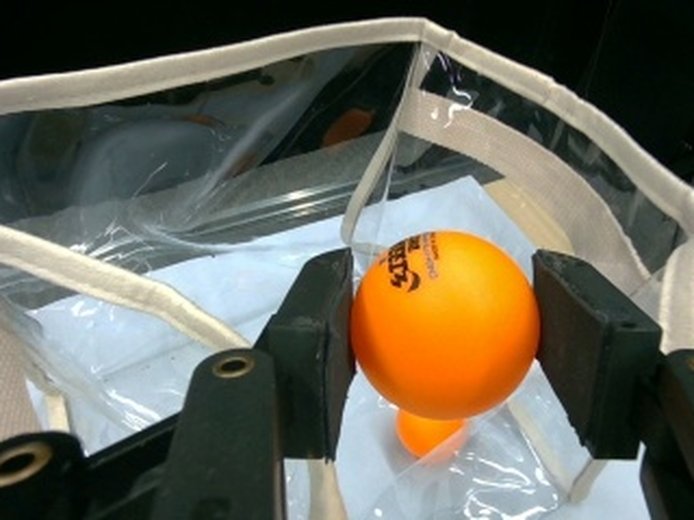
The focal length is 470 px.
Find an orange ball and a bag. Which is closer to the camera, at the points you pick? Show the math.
Orange ball: pixel (445, 310), depth ~ 8.6 cm
Bag: pixel (157, 178), depth ~ 20.6 cm
Comparison: 8.6 < 20.6
Closer to the camera: orange ball
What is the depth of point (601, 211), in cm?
20.2
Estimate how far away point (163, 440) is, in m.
0.067
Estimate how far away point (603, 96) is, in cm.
141.0
